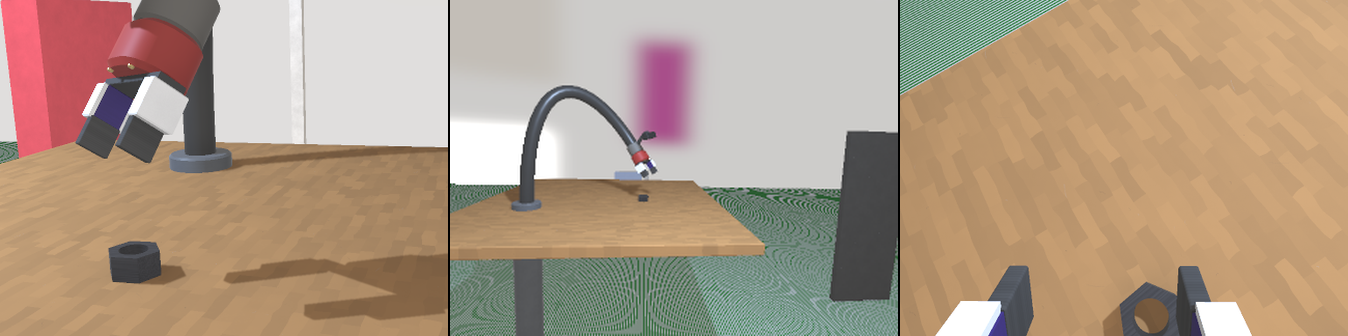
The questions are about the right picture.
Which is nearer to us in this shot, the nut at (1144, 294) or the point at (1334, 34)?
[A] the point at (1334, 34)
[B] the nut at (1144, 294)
B
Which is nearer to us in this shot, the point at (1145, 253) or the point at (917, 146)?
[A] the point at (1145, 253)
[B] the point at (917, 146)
A
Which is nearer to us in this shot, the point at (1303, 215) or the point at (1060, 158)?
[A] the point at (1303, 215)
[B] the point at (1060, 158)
A
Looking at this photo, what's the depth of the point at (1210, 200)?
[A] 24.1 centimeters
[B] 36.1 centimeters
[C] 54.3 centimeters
A
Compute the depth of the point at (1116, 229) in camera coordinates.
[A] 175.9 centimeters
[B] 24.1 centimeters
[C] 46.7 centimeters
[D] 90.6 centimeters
B
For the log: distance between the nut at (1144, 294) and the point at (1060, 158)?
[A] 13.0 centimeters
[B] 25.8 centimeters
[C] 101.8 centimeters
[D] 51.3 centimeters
A
